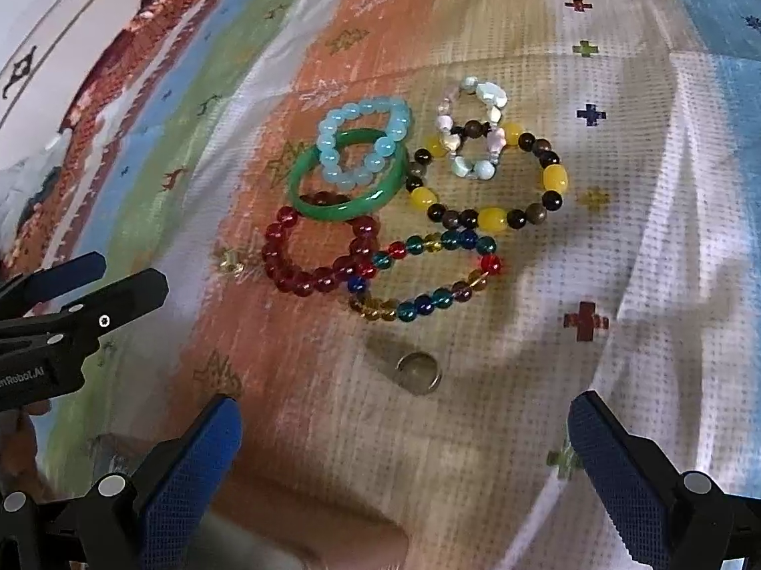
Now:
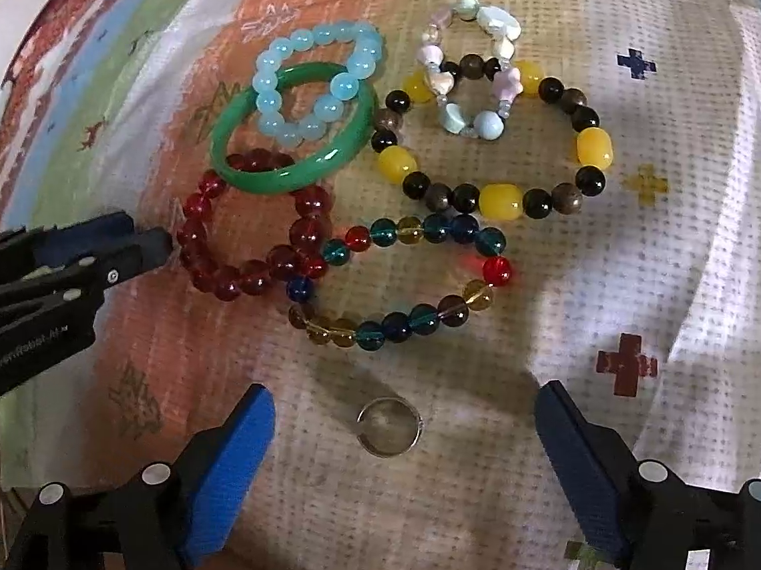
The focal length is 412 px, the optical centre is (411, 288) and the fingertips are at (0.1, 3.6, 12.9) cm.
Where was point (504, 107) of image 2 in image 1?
[494, 156]
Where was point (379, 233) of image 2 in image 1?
[412, 246]
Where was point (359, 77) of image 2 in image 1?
[395, 140]
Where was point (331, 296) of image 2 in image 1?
[379, 289]
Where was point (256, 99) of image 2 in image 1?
[319, 156]
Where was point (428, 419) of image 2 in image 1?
[446, 367]
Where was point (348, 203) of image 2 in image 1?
[390, 227]
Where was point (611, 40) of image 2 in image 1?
[573, 99]
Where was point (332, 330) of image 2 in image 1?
[380, 310]
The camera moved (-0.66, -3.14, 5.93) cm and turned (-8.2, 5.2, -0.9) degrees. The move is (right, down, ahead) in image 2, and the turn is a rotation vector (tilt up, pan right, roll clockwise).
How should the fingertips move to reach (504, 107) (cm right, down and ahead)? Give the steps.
Match in image 1: (494, 156)
Lens distortion: significant, but it mostly cancels in the depth
With the camera's turn undone = (494, 156) rotated by (8.2, -5.2, 0.9) degrees = (462, 91)
Shift in x = 462 - 504 = -42 px
Pixels from centre = 462 - 411 = 51 px
Depth = (focal length × move right - pixels from centre × move ahead) / shift = (412 × (-0.66) - 51 × 5.93) / (-42) = (-271.92 - 302.43) / (-42) = -574.35 / (-42) = 13.7 cm
Right of the camera ≈ 3.4 cm
Down from the camera ≈ -6.6 cm
Offset = (right, down, depth) - fingertips = (3.4, -6.6, 13.7) - (0.1, 3.6, 12.9) = (3.3, -10.2, 0.8) cm
Would the fingertips close on that exact spot? no
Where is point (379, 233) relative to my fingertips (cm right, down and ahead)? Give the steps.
Match in image 1: (412, 246)
Lens distortion: small
With the camera's turn undone = (412, 246) rotated by (8.2, -5.2, 0.9) degrees = (375, 185)
Shift in y = 185 - 233 = -48 px
Pixels from centre = 185 - 288 = -103 px
Depth = (focal length × move down - pixels from centre × move ahead) / shift = (412 × (-3.14) - (-103) × 5.93) / (-48) = (-1293.68 - (-610.79)) / (-48) = -682.89 / (-48) = 14.2 cm
Right of the camera = (x - centre x) × depth / focal length = (379 - 411) × 14.2 / 412 = -1.1 cm
Down from the camera = (y - centre y) × depth / focal length = (233 - 288) × 14.2 / 412 = -1.9 cm
Offset = (right, down, depth) - fingertips = (-1.1, -1.9, 14.2) - (0.1, 3.6, 12.9) = (-1.2, -5.5, 1.3) cm
Would the fingertips close on that exact spot? no
